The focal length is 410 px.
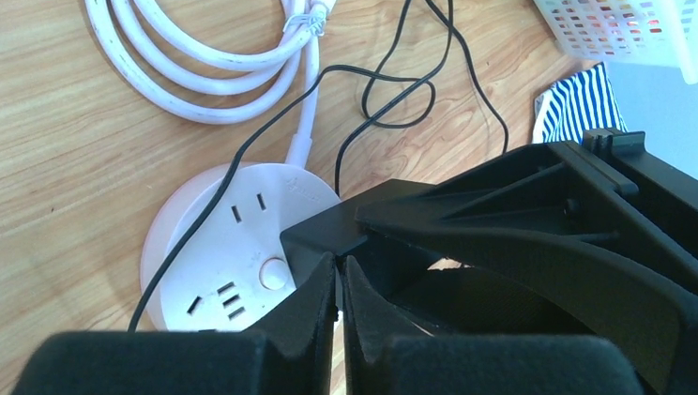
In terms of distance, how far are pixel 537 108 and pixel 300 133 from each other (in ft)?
0.909

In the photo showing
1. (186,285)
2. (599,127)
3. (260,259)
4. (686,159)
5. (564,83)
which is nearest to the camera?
(186,285)

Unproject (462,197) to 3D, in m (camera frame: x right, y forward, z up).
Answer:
(0.044, 0.159, 0.000)

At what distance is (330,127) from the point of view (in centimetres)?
23.4

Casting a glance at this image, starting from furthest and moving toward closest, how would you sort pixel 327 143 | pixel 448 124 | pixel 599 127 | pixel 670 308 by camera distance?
1. pixel 599 127
2. pixel 448 124
3. pixel 327 143
4. pixel 670 308

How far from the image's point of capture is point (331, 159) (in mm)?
236

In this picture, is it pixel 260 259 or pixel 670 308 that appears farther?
pixel 260 259

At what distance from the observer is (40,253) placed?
14.7 cm

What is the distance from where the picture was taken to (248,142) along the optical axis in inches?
7.78

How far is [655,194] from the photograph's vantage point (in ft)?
0.373

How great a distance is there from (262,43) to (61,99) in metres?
0.093

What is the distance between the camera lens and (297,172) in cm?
18.7

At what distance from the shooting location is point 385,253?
16.3 cm

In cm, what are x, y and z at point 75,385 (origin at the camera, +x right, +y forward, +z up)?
(-2.2, 3.1, -1.5)

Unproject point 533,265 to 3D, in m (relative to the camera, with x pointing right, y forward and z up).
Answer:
(0.049, 0.109, -0.018)

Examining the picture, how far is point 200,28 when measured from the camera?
18.2cm

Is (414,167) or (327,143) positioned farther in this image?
(414,167)

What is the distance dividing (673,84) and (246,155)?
0.576 meters

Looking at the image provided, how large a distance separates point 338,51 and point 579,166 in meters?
0.151

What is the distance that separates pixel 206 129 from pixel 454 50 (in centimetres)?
20.2

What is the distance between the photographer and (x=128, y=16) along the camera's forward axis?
0.158 meters

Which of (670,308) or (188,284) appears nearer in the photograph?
(670,308)

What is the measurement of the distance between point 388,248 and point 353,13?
14.9cm
